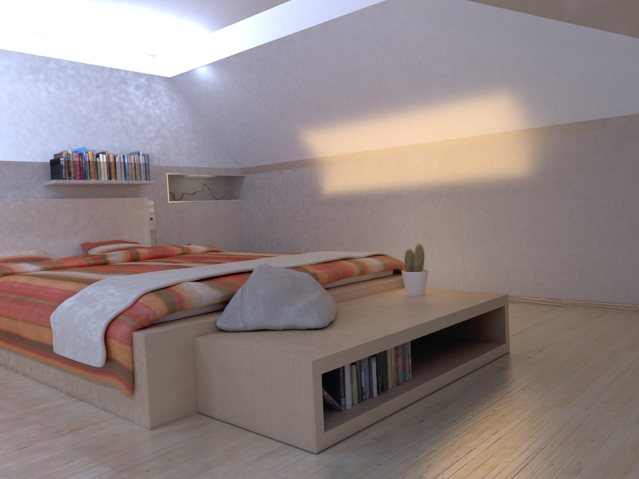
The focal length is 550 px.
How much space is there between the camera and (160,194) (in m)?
5.51

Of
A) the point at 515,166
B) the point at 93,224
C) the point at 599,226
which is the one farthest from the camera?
the point at 93,224

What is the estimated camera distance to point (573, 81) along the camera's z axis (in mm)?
3619

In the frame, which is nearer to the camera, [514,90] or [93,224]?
[514,90]

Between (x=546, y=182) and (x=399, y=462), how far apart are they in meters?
2.98

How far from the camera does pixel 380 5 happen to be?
12.6 ft

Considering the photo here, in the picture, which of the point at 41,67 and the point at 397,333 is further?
the point at 41,67

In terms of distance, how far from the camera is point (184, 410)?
216cm

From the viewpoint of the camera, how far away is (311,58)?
452 cm

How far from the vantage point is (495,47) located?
3693mm

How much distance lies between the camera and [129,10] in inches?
167

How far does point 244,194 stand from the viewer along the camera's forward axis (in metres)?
6.35

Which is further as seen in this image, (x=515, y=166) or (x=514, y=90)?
(x=515, y=166)

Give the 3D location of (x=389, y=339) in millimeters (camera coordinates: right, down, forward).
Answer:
(261, 376, 2079)

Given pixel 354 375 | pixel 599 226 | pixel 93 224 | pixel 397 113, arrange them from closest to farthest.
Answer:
pixel 354 375
pixel 599 226
pixel 397 113
pixel 93 224

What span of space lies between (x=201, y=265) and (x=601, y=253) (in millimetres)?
2721

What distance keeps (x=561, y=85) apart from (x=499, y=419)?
2.56 meters

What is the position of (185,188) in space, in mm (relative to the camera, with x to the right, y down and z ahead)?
(-1476, -565, 6075)

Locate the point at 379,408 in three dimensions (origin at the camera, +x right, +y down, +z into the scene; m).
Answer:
(0.22, 0.62, 2.03)

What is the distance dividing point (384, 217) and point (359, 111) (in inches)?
39.1

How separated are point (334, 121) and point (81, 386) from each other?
3274 mm

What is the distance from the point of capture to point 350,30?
13.6 ft

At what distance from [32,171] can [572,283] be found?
4.36 metres
